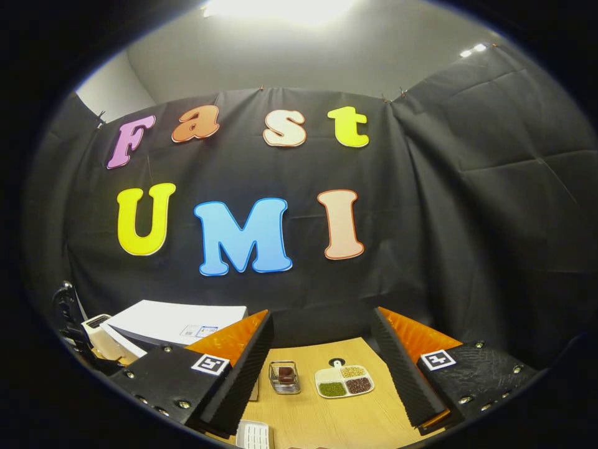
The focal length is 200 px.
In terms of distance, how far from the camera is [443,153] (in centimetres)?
58.9

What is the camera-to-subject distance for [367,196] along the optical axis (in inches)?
31.60

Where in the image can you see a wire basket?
(285, 378)

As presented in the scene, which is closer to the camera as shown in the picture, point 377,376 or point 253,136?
point 377,376

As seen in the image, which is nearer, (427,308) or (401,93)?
(427,308)

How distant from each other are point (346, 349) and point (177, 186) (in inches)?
36.05

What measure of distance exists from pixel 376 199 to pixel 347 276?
385 millimetres

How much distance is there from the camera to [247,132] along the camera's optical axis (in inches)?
29.35

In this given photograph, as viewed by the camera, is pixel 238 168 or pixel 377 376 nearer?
pixel 377 376

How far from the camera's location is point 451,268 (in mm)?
544

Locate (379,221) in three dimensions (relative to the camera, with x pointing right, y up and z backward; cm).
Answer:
(33.1, 1.4, -78.2)

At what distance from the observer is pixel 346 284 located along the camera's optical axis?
72.4cm

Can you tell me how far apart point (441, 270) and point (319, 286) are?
46.8cm

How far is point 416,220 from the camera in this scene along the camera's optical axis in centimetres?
73.4

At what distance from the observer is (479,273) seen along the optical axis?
431mm

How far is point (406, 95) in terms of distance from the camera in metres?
0.753

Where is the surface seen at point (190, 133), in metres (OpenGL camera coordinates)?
(-0.480, 0.440, -0.688)

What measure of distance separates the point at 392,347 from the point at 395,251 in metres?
0.754
